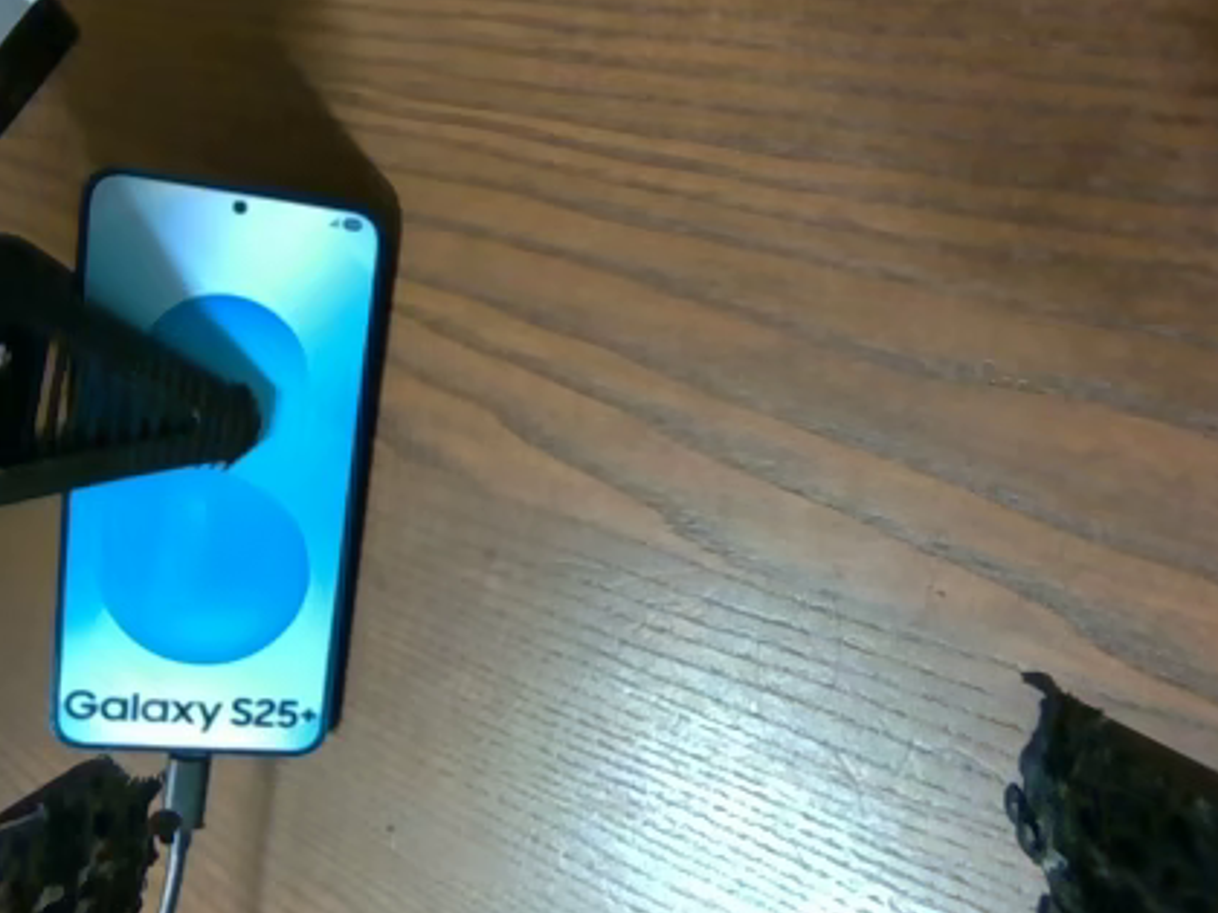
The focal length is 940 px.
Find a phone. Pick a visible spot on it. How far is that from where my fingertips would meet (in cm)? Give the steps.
Where the fingertips would meet: at (542, 816), depth ≈ 9.5 cm
Phone: at (210, 549), depth ≈ 25.3 cm
Ahead = object depth - fingertip depth = 25.3 - 9.5 = 15.8 cm
Right of the fingertips ≈ -9.0 cm
Down from the fingertips ≈ -1.4 cm
Total distance = √(ahead² + right² + down²) = √(15.8² + (-9.0)² + (-1.4)²) = 18.2 cm
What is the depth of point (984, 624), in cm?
18.9
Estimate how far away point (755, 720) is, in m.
0.215
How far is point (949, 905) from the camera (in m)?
0.197
